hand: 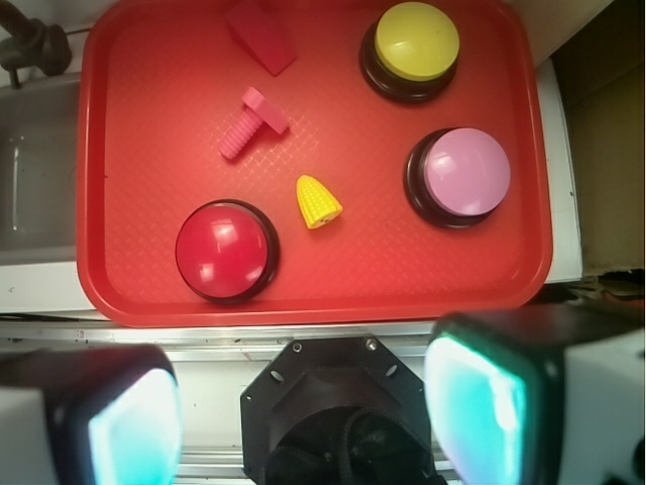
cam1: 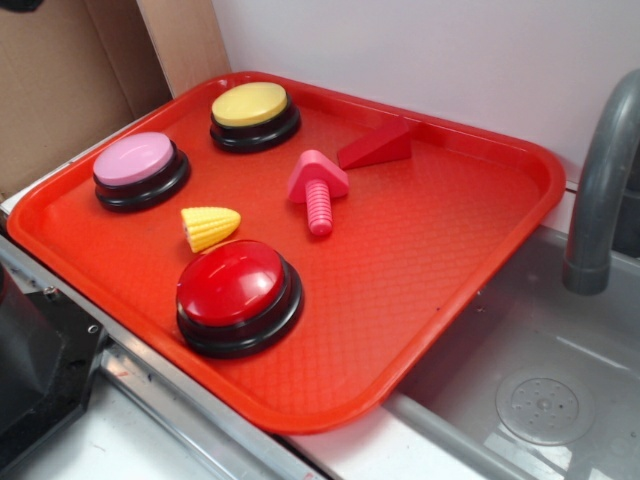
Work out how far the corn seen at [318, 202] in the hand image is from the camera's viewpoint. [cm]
around 26.2 cm
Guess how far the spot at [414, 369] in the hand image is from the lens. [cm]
around 27.2 cm
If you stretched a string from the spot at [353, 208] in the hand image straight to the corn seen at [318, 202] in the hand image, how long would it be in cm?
around 4.1 cm
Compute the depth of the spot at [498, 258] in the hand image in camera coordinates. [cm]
around 28.8 cm
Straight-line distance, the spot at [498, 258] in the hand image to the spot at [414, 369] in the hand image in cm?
around 12.2 cm
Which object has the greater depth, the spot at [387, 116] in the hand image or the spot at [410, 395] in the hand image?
the spot at [387, 116] in the hand image
